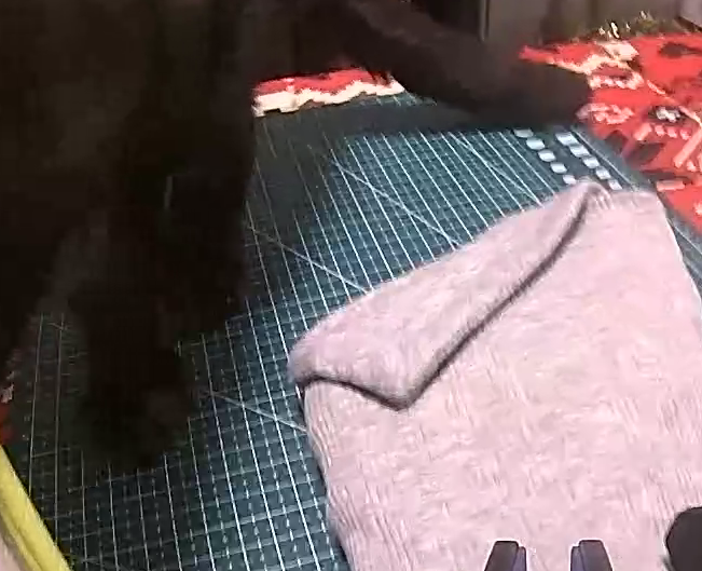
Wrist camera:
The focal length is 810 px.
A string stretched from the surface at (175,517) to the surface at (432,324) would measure 0.100 m.
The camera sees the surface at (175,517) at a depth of 0.241 m.
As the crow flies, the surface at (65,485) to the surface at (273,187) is 0.195 m.
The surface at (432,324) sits 0.236 m from the camera.
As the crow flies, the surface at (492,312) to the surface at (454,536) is 0.079 m.
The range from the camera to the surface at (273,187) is 0.404 m.
